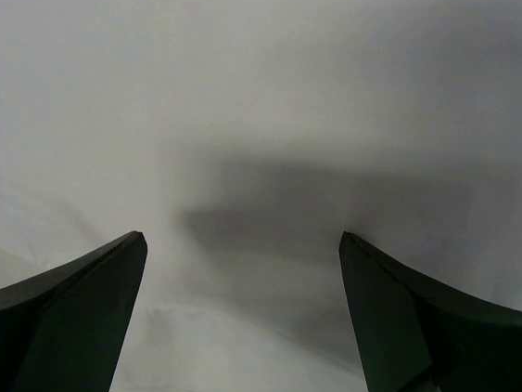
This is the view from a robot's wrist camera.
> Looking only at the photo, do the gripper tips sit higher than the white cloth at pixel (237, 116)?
no
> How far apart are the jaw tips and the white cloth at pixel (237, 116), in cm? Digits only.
5.0
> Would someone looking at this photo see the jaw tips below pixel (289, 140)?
yes
